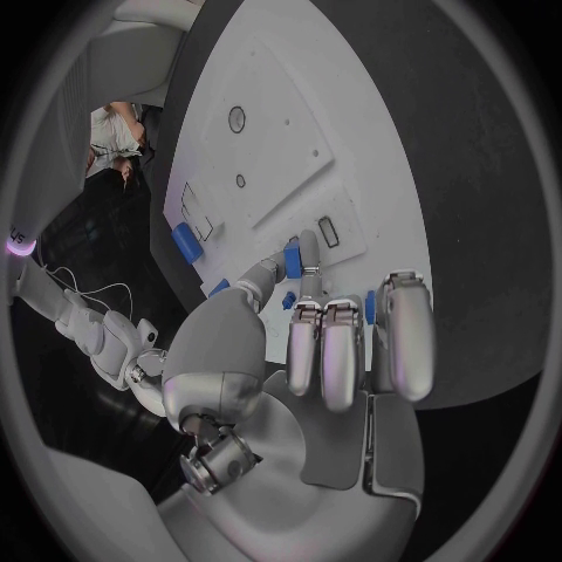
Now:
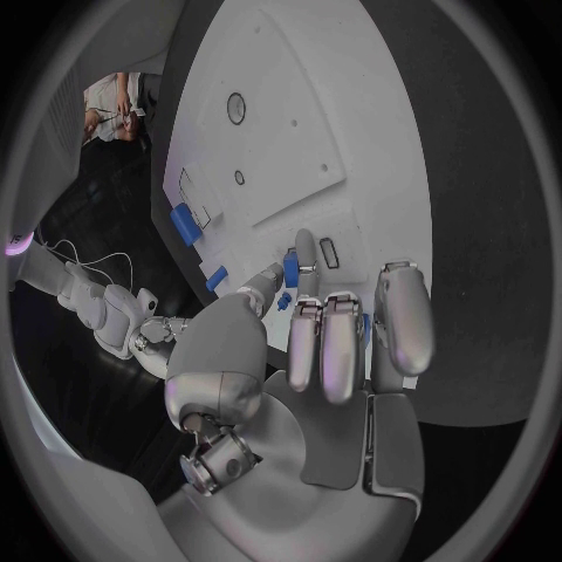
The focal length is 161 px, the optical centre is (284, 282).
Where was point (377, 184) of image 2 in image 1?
[361, 158]
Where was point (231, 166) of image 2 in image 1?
[232, 172]
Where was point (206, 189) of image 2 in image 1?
[208, 201]
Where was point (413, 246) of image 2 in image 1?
[402, 205]
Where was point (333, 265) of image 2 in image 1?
[333, 243]
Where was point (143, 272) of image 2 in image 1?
[141, 310]
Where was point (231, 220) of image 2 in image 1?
[232, 229]
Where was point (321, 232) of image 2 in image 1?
[319, 213]
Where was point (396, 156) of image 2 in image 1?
[372, 131]
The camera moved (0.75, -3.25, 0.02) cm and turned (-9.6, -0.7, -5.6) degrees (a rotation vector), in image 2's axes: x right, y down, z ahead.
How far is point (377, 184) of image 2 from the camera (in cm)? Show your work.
In image 1: (361, 158)
Lens distortion: too large to triangulate
Estimated depth ≈ 8.0 cm
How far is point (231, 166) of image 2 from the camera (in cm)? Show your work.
In image 1: (232, 172)
Lens distortion: too large to triangulate
Estimated depth ≈ 12.6 cm
